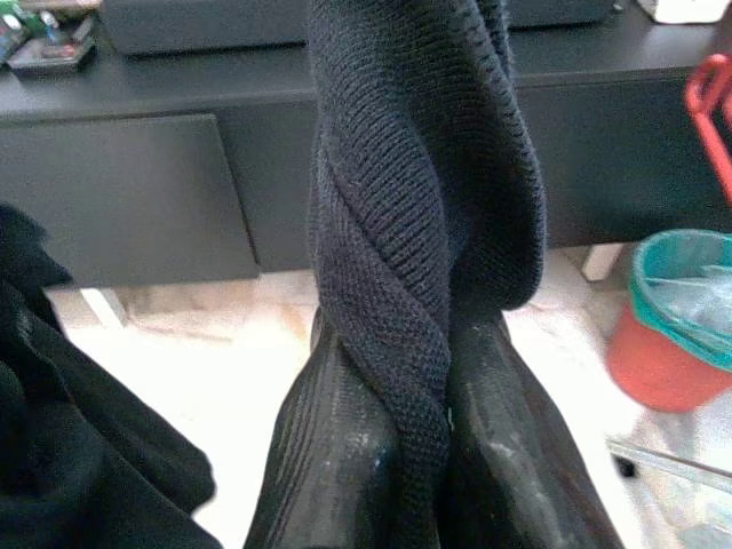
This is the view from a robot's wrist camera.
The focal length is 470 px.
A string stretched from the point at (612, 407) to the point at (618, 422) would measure 0.029 m.
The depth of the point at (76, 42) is 0.665 m.
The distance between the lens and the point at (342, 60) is 0.064 m.
